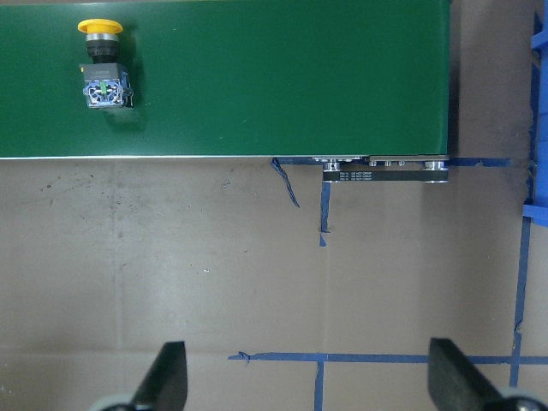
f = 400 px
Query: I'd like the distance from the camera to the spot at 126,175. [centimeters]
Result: 47.2cm
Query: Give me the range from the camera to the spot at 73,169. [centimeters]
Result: 47.2cm
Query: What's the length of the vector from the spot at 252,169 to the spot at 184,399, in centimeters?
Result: 34.4cm
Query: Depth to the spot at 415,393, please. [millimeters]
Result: 489mm
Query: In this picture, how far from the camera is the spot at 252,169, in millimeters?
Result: 468mm
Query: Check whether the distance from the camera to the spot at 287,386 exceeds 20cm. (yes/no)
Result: yes
